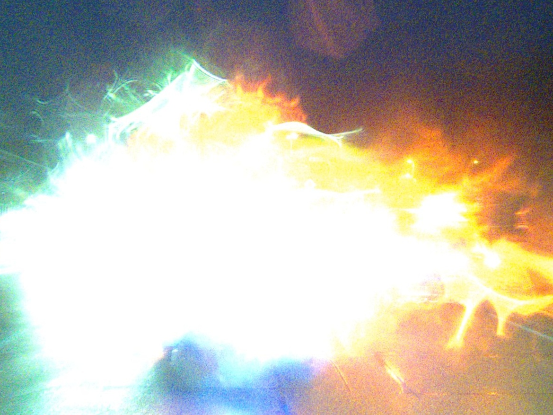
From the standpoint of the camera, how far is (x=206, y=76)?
84.7ft

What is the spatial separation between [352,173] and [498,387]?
4556 centimetres

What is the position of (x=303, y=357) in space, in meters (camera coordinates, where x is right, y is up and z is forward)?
(0.27, -1.42, 7.62)

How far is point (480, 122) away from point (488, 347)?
33.0m

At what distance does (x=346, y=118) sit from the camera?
52198 millimetres

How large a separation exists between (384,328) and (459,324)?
1216 millimetres

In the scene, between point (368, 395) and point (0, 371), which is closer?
point (368, 395)

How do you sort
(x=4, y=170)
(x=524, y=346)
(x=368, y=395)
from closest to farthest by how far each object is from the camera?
(x=368, y=395)
(x=524, y=346)
(x=4, y=170)

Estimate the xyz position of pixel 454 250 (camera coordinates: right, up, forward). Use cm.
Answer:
(276, -64, 1188)

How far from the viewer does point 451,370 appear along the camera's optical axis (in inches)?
316

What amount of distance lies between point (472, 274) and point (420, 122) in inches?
1571

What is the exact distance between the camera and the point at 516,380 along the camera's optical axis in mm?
7480

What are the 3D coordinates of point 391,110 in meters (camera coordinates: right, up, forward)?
(7.78, 6.27, 51.90)

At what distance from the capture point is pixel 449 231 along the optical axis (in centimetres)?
1185

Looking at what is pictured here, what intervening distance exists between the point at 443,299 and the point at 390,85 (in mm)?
41194

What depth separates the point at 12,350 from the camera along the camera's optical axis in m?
8.87

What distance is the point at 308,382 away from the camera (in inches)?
296

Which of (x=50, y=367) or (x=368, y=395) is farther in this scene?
(x=50, y=367)

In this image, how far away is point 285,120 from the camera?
52274mm

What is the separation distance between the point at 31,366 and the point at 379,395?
369 cm

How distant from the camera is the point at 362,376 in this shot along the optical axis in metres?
7.61

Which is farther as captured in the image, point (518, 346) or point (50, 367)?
point (518, 346)

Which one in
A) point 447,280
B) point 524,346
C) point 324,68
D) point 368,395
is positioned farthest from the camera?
point 324,68
